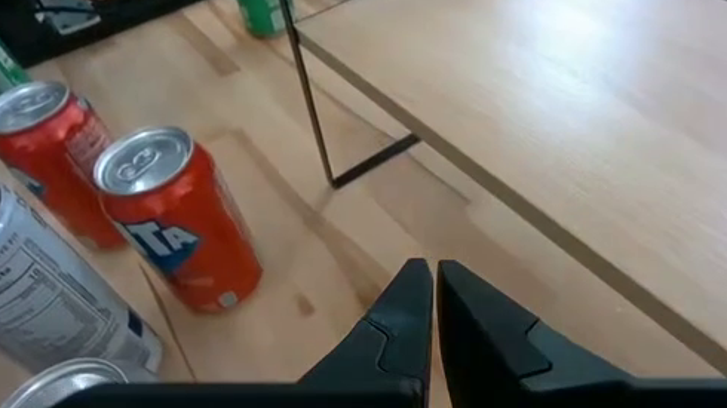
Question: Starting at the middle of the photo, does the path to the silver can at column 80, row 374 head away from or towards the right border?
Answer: Away from

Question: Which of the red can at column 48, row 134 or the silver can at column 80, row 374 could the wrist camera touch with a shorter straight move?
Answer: The silver can

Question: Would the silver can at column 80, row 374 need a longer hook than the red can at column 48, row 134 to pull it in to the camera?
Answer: No

